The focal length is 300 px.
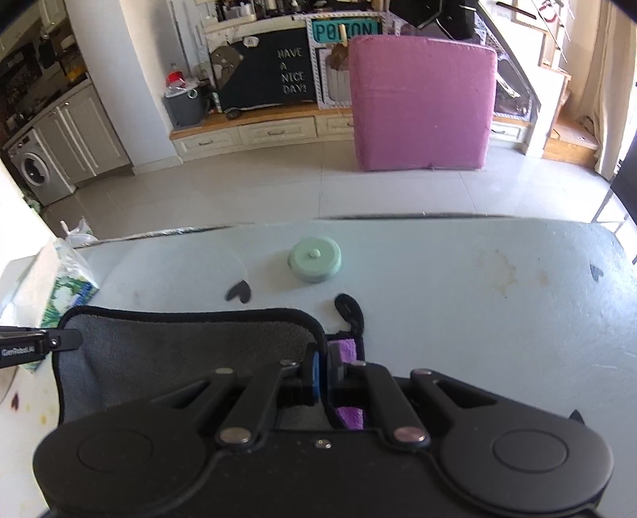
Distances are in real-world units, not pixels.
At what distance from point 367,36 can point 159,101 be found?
135.4 cm

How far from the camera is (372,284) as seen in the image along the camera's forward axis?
0.919 ft

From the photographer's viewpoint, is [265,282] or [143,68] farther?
[143,68]

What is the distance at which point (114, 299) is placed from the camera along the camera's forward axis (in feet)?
0.98

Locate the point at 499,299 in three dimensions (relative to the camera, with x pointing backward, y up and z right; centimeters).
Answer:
(-25.6, -2.3, 17.2)

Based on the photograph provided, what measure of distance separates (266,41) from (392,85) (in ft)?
2.48

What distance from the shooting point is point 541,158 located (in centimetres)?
159.8

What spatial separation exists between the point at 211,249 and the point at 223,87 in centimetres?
170.0

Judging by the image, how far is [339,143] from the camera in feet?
5.70

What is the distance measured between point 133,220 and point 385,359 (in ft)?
6.19

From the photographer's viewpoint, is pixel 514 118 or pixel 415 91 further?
pixel 514 118

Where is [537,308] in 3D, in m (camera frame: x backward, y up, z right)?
(-0.244, -0.032, 0.216)

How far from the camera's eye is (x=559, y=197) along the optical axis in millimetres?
1368

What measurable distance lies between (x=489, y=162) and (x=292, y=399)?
1.95 meters

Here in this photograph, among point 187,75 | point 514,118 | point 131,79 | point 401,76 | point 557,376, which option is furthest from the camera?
point 187,75

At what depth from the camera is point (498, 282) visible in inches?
10.46

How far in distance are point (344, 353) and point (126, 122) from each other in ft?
7.23

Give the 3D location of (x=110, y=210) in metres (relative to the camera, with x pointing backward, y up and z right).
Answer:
(-1.689, 0.477, -1.549)

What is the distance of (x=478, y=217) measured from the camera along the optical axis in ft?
1.04

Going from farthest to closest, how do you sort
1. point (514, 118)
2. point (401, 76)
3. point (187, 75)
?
point (187, 75)
point (514, 118)
point (401, 76)

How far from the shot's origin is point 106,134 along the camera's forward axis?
157.4 cm

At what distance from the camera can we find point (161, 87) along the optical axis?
144.5 centimetres
